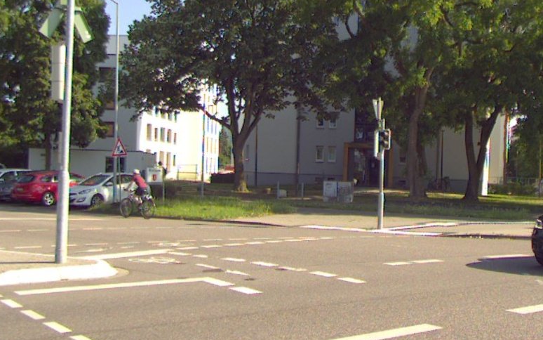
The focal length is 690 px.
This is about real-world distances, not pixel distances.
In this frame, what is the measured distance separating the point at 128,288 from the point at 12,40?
177 feet

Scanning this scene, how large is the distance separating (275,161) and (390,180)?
9.55 meters

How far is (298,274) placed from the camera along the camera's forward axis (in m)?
10.4

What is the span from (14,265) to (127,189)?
21638 mm

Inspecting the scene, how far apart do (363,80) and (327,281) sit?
3024cm

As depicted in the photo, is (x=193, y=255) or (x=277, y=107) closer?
(x=193, y=255)

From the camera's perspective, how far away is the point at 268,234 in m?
17.4

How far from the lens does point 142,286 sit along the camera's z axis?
898 cm

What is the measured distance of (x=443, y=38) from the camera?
3841 centimetres

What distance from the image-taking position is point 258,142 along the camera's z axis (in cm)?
5638

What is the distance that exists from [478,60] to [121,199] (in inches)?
732

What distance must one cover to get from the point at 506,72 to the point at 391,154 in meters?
22.9

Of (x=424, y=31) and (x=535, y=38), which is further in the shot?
(x=535, y=38)

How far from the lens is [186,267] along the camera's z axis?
10.9 meters

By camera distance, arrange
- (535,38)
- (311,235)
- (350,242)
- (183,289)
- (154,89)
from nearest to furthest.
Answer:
(183,289)
(350,242)
(311,235)
(535,38)
(154,89)

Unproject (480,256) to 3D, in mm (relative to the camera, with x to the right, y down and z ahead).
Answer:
(4121, 1621, 13483)

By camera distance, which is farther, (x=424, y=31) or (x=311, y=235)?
(x=424, y=31)

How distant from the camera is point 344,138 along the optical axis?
53.7 m

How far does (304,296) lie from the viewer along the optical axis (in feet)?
28.3

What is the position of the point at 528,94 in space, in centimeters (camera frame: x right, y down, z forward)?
(1167, -327, 3095)

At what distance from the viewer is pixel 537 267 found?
11904 mm

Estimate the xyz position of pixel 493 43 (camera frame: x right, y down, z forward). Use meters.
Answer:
(10.13, -5.51, 31.19)

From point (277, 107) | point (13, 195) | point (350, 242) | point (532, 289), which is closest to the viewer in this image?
point (532, 289)
